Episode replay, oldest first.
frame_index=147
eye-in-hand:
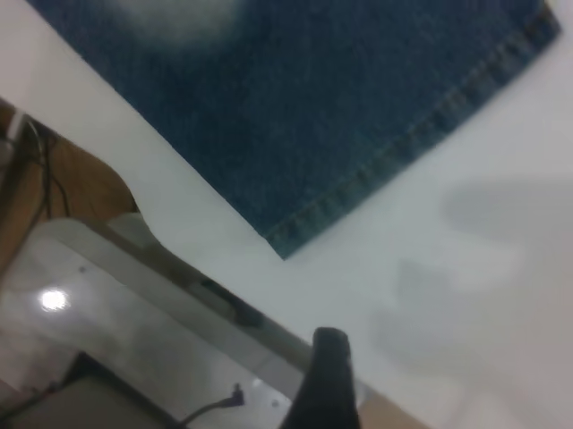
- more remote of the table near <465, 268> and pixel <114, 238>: Pixel <114, 238>.
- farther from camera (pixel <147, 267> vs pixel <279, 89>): Pixel <147, 267>.
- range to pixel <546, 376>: 28.6 cm.
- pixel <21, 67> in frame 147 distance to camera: 35.2 cm.
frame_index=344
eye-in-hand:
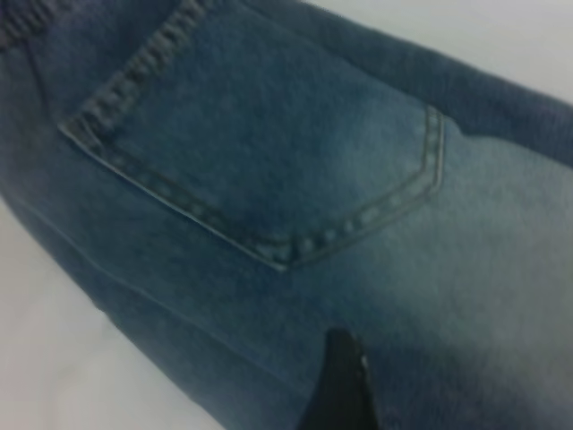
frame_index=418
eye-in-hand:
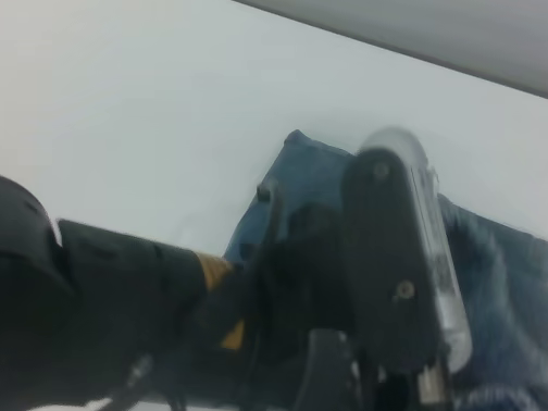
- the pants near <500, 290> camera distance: 47.0 cm.
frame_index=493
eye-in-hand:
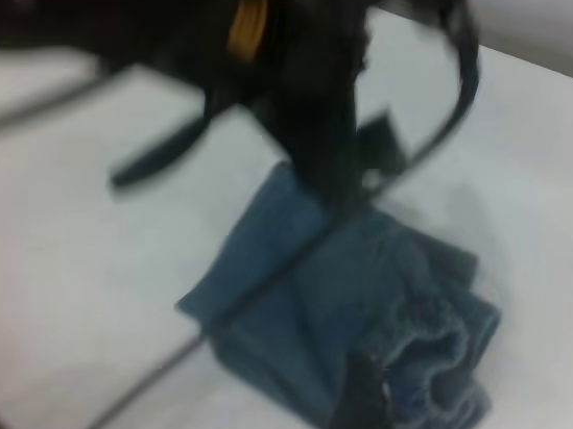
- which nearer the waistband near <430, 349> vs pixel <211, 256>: The waistband near <430, 349>.
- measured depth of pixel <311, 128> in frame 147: 30.0 cm.
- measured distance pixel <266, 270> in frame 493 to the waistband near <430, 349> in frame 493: 16.8 cm.
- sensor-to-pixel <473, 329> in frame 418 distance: 46.5 cm.
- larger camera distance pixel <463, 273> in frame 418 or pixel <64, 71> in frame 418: Pixel <64, 71> in frame 418.
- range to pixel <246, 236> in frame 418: 53.1 cm.
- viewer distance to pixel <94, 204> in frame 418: 58.2 cm.
